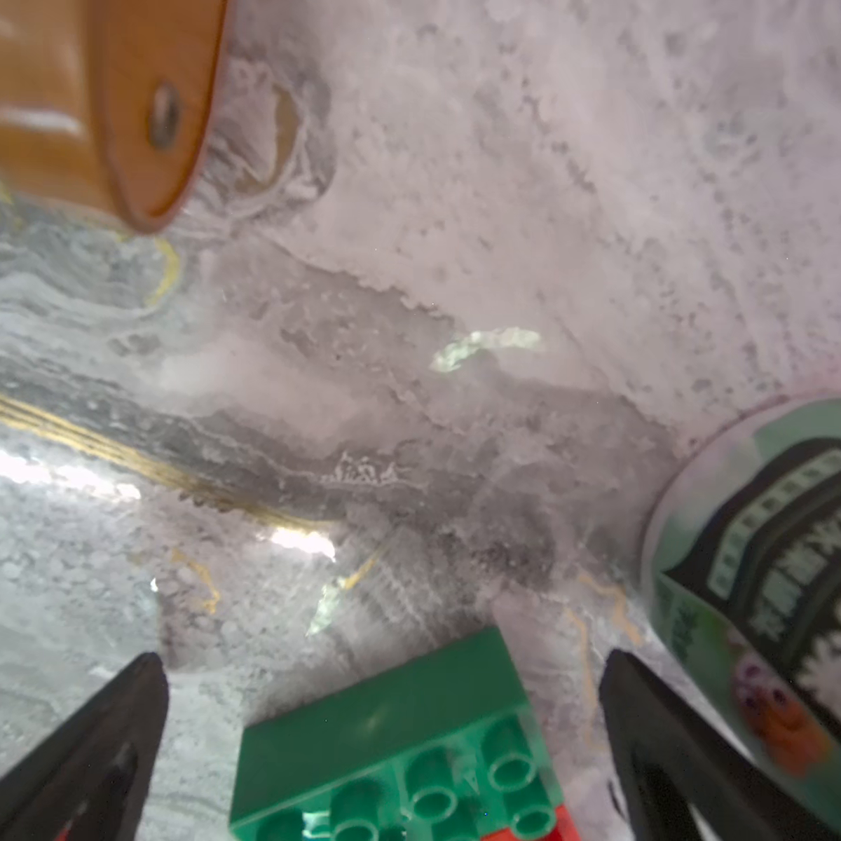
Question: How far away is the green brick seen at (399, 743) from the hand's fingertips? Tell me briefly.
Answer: The green brick seen at (399, 743) is located 1.2 cm from the end effector's fingertips.

